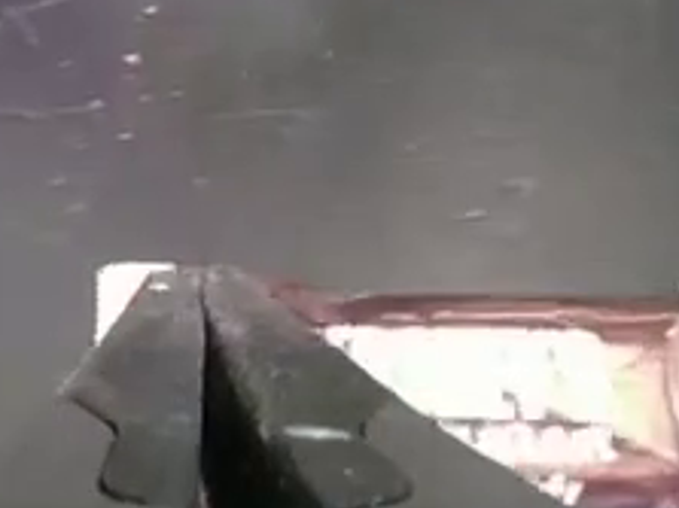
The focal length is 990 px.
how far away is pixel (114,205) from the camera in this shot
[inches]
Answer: around 5.1 in
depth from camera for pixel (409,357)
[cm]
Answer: around 12.3 cm
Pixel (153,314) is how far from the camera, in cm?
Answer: around 9.0 cm
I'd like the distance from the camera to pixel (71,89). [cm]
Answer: around 13.4 cm
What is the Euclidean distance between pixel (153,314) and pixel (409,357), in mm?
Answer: around 41 mm
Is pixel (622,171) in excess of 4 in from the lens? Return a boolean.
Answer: true
